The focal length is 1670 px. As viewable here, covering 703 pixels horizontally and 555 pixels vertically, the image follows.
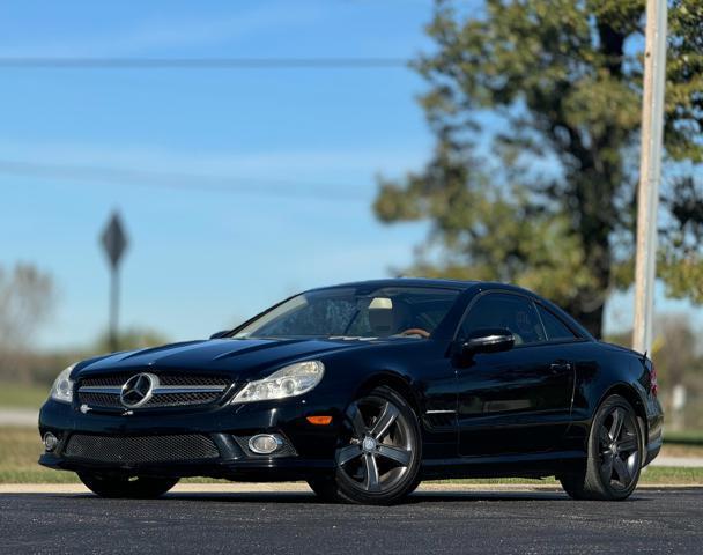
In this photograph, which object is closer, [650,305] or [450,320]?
[450,320]

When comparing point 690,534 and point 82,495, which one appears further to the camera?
point 82,495

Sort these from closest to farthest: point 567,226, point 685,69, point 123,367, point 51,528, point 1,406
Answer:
1. point 51,528
2. point 123,367
3. point 685,69
4. point 567,226
5. point 1,406

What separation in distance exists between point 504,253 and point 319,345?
22.2 m

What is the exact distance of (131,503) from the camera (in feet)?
34.2

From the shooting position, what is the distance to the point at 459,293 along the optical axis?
11.6m

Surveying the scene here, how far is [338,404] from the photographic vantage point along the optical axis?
33.0 feet

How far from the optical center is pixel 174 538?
8.29m

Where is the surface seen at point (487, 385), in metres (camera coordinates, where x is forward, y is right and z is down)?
(11.09, 0.90, 0.72)

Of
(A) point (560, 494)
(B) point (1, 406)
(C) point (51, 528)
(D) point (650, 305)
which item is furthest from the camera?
(B) point (1, 406)

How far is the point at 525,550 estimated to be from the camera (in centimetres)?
810

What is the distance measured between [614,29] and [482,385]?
50.9 feet

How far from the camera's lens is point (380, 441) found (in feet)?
33.7

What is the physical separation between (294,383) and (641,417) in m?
3.48

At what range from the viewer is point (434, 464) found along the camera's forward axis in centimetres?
1063

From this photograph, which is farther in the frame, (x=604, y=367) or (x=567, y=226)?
(x=567, y=226)

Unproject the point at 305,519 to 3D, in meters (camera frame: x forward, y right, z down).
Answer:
(9.28, -0.25, 1.35)

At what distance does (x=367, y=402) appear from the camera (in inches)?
404

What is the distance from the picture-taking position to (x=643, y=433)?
40.6 ft

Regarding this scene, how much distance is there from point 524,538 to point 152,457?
258cm

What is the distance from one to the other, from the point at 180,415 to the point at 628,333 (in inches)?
1211

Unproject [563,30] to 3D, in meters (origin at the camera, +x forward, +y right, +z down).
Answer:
(27.89, 3.54, -4.12)

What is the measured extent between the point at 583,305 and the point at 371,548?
24.2m
